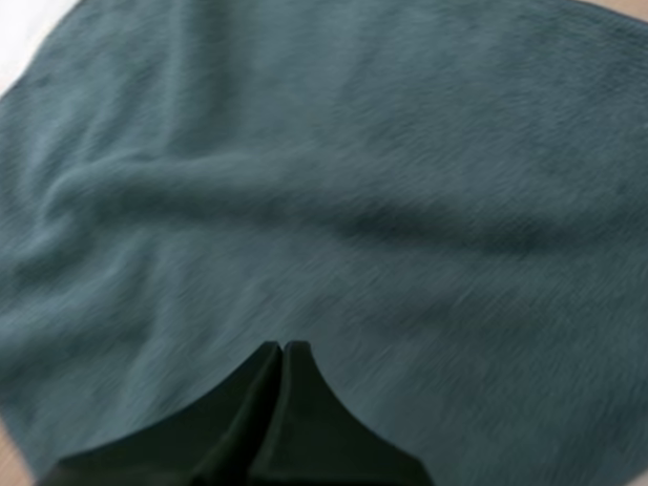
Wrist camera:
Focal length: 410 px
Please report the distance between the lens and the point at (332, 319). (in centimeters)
around 17.1 cm
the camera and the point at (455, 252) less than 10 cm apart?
no
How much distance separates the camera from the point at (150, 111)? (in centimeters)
around 22.1 cm
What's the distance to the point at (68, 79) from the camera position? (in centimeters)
around 25.1 cm
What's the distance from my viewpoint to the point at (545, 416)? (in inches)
around 5.5 in
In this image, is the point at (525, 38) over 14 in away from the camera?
no
